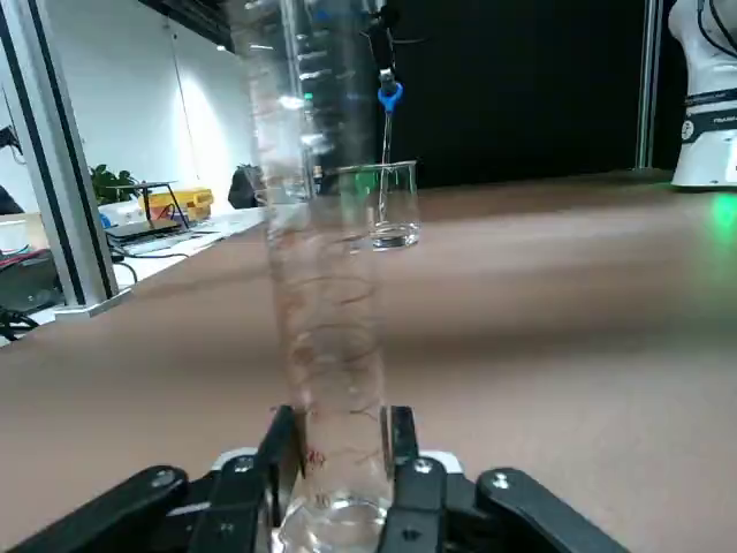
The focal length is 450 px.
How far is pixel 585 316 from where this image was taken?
1.119ft

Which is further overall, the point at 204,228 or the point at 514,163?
the point at 514,163

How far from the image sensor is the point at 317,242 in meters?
0.124

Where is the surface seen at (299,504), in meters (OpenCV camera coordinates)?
(-0.024, 0.077, 0.154)

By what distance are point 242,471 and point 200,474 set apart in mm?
124

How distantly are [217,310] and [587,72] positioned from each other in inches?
59.72

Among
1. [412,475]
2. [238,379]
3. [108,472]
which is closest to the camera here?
[412,475]

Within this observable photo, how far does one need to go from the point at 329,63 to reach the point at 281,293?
64 mm

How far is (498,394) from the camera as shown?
250 mm

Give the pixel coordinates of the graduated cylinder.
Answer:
(327, 347)

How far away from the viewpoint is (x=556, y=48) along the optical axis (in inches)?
57.10

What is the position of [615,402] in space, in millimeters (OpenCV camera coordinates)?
(127, 62, 230)

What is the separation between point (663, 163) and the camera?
1492 millimetres

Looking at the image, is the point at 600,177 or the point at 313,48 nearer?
the point at 313,48

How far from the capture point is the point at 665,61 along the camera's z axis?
4.667 ft

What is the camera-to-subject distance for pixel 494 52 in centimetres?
147.2

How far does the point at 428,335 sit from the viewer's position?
33.9cm

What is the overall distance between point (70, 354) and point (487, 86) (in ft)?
4.889
